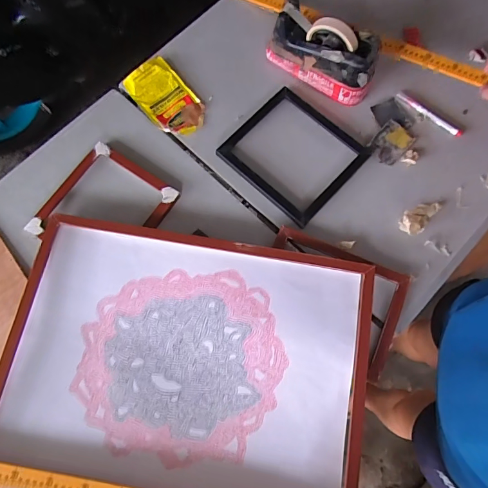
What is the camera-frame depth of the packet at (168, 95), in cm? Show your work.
Opposite edges: (138, 67), (195, 131)
True span across the line of sight ≈ 16.5 cm
Span in the image = sqrt((195 - 138)^2 + (131 - 67)^2) = 86 px
Focal length ≈ 380 px
Depth = focal length * true span / span in the image = 380 * 16.5 / 86 = 72.9 cm
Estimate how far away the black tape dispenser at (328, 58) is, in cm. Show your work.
Opposite edges: (273, 28), (374, 74)
True span across the line of sight ≈ 20.2 cm
Span in the image = sqrt((374 - 273)^2 + (74 - 28)^2) = 111 px
Depth = focal length * true span / span in the image = 380 * 20.2 / 111 = 69.2 cm
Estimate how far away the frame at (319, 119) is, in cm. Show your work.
Opposite edges: (252, 115), (338, 190)
True span across the line of sight ≈ 20.9 cm
Span in the image = sqrt((338 - 252)^2 + (190 - 115)^2) = 114 px
Depth = focal length * true span / span in the image = 380 * 20.9 / 114 = 69.7 cm
